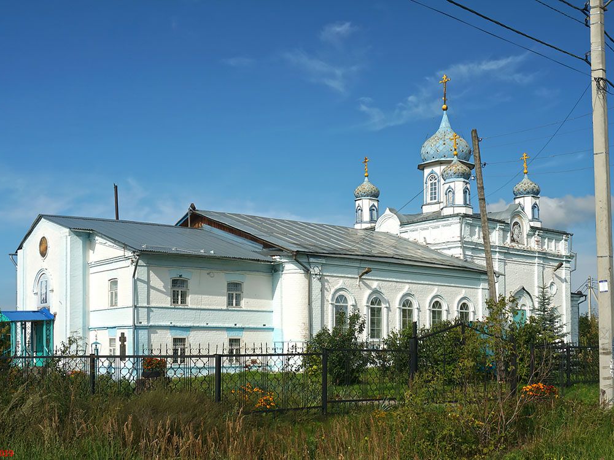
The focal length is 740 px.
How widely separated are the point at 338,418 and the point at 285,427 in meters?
0.95

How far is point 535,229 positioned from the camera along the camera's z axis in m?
41.1

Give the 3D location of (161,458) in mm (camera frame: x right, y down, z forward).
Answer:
(-1688, 2648, 8587)

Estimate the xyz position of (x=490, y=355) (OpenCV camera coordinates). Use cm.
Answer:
(263, 180, 1063)

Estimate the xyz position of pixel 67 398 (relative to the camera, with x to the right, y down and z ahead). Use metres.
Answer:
(-3.35, 2.36, 10.37)

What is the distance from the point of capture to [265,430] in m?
10.8

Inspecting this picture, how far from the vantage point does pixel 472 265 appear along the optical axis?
34.1 meters

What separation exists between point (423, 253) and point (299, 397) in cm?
2203

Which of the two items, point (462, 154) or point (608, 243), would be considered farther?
point (462, 154)

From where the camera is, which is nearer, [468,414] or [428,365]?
[468,414]

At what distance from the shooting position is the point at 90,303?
27.2 meters

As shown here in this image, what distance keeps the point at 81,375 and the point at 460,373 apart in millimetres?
6142

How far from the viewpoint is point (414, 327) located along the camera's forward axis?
1368 centimetres

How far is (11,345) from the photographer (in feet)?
92.5

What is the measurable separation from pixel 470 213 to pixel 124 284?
20.6 meters

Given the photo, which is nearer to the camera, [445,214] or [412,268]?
[412,268]

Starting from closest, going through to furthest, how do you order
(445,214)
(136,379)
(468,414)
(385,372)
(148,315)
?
(468,414) → (136,379) → (385,372) → (148,315) → (445,214)

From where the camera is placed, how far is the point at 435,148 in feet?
142

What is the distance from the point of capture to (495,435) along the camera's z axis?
946 cm

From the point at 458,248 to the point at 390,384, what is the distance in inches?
840

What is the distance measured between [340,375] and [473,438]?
29.3 ft

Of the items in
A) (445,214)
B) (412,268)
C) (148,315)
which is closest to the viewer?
(148,315)

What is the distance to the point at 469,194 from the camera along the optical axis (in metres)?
39.6
